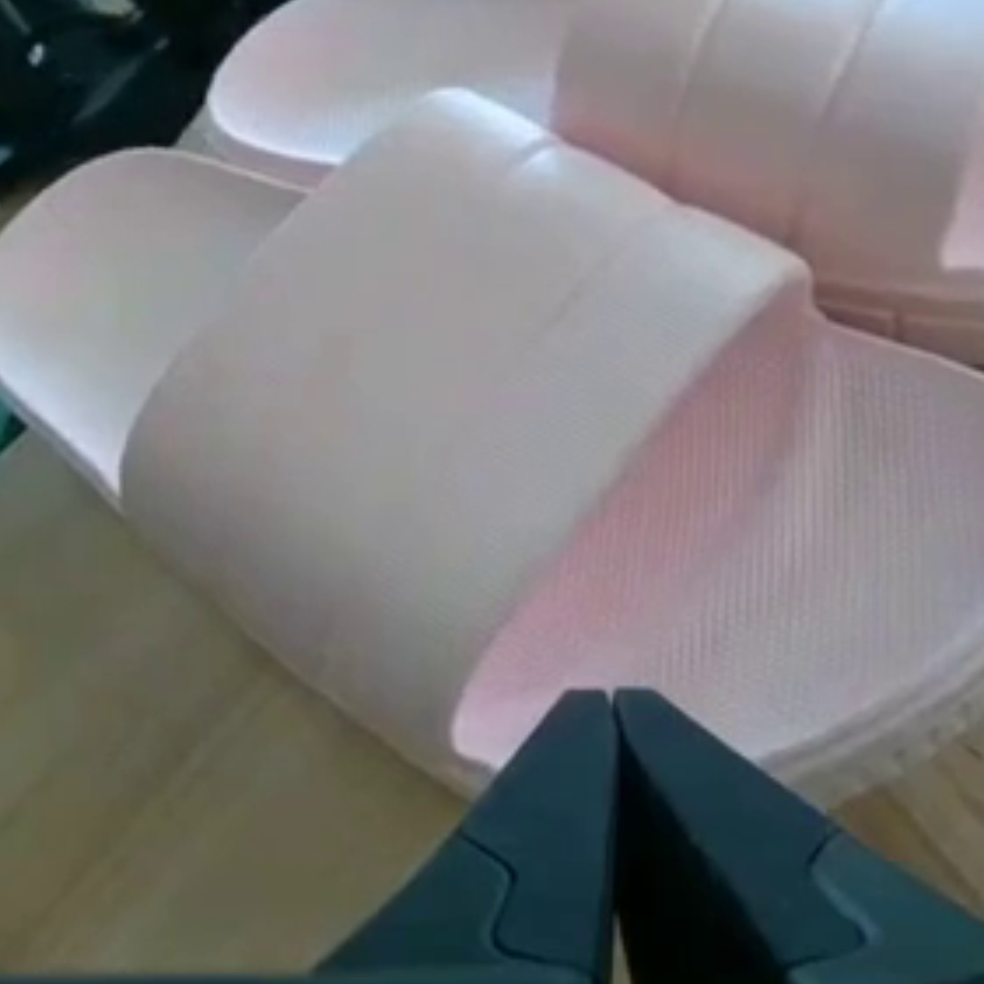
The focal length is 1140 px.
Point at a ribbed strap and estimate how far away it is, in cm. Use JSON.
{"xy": [400, 418], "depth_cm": 16.4}
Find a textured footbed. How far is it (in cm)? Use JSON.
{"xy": [821, 569], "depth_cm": 16.6}
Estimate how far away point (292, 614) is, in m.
0.168
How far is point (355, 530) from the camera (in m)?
0.161
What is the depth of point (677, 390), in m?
0.158
